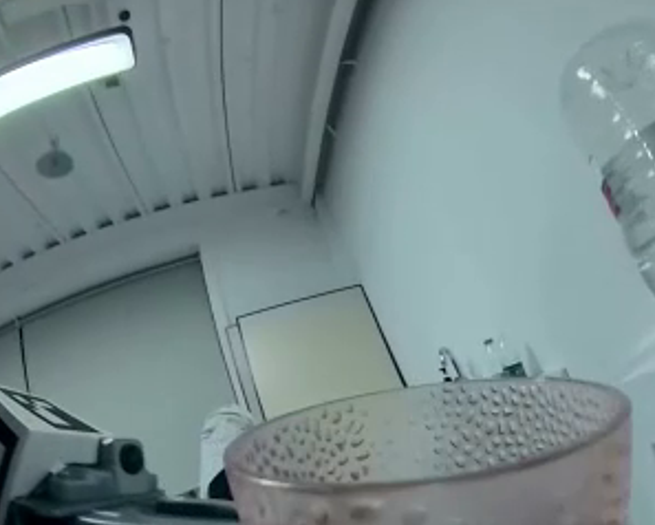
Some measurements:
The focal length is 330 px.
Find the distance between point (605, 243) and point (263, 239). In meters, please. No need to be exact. About 2.51 m.
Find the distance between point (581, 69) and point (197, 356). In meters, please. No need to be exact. About 2.69 m.
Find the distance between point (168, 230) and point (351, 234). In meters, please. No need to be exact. About 1.51 m.
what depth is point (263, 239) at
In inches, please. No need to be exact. About 112 in.
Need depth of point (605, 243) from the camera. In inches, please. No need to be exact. About 25 in.
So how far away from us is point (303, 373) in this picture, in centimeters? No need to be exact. About 211 cm.
